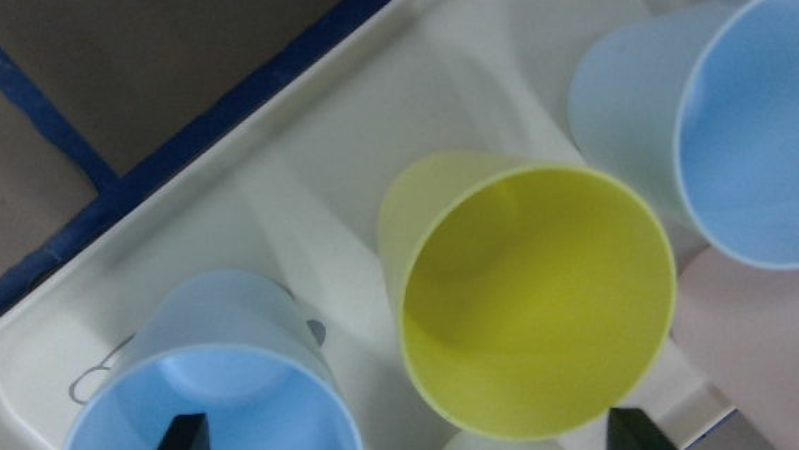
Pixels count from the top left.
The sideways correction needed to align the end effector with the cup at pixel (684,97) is 0.068 m right.
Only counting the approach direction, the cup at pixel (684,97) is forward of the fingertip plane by 0.008 m.
